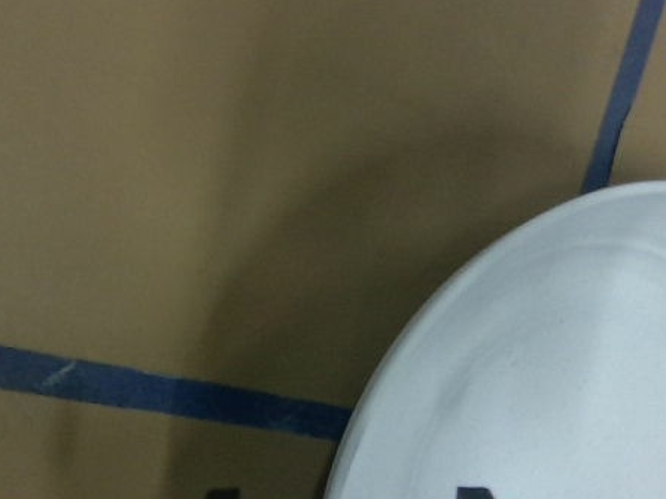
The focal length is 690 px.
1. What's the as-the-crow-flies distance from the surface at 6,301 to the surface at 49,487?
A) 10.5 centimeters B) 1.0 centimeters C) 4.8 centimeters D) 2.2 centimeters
C
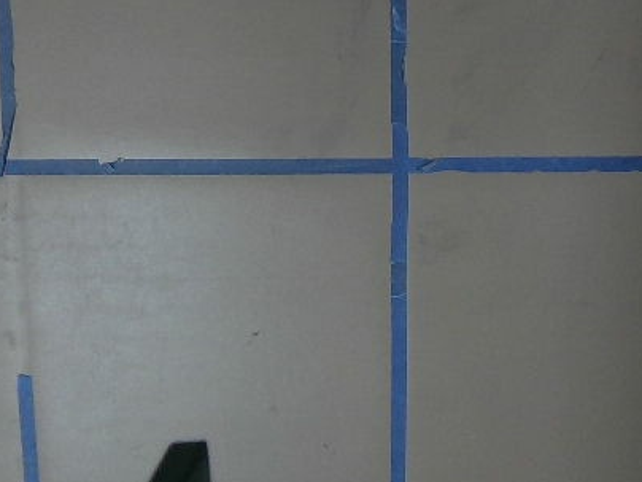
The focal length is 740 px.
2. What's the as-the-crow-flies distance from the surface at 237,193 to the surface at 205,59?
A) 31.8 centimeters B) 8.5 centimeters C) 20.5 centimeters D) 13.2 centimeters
B
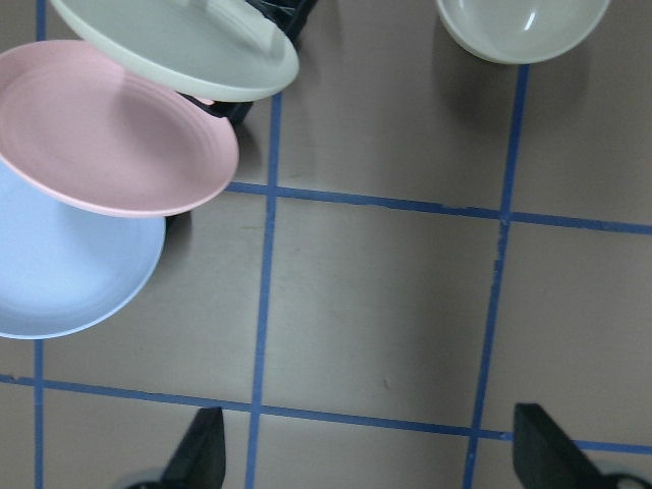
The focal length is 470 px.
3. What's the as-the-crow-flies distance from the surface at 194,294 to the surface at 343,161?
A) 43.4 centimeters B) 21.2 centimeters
B
